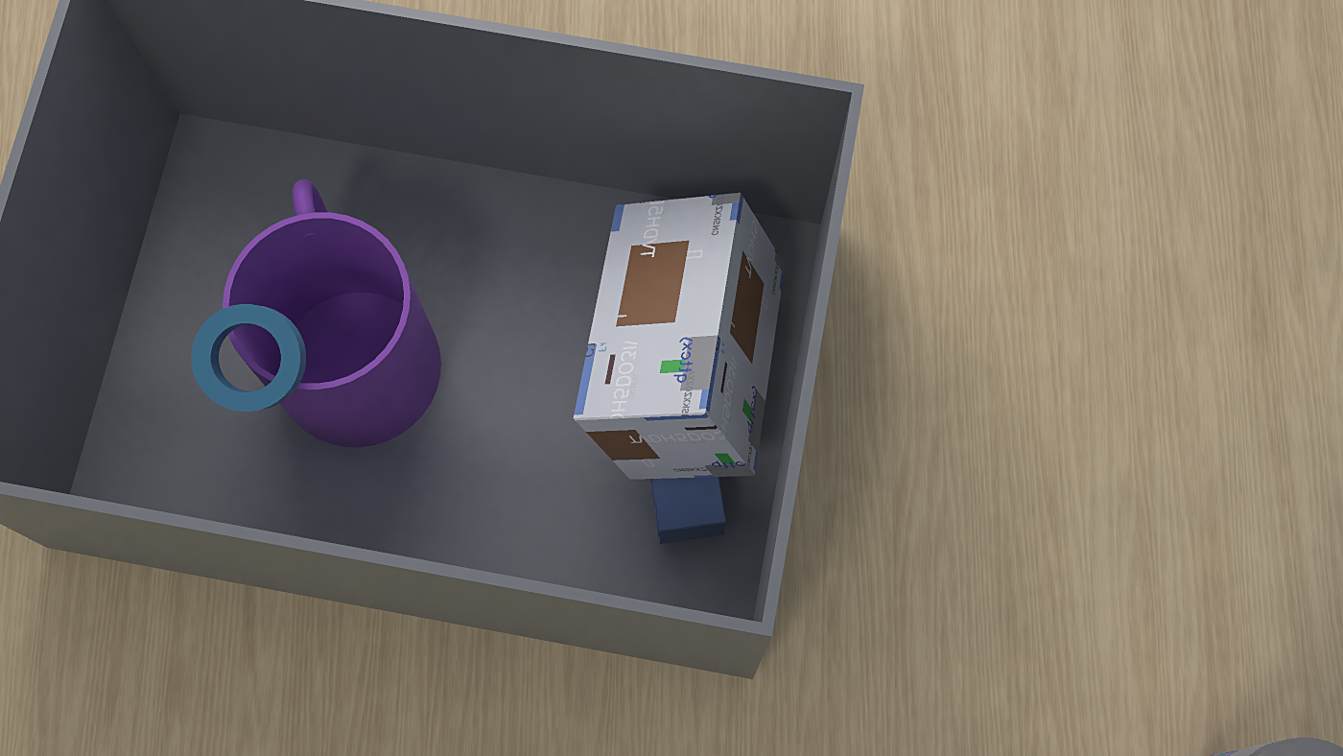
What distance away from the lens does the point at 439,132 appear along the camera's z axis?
918 millimetres

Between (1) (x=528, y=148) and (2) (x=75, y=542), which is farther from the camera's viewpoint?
(1) (x=528, y=148)

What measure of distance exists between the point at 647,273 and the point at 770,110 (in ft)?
0.331

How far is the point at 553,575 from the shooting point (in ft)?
2.911

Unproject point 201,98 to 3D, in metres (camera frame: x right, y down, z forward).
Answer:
(-0.260, -0.155, 0.933)

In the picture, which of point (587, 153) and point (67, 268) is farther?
point (587, 153)

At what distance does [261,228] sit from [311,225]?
124mm

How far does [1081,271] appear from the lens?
0.938m

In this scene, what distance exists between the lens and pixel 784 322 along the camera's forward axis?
3.039 feet

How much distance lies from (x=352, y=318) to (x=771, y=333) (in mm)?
232

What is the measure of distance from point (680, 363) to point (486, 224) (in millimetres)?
190

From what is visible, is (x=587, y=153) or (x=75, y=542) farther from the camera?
(x=587, y=153)

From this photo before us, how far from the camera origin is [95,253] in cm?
87.7

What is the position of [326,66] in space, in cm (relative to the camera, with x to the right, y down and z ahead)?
(-17.6, -15.9, 86.2)

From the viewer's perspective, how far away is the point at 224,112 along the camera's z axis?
3.107 ft

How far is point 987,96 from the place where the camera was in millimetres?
968

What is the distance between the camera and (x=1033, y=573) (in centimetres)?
89.1
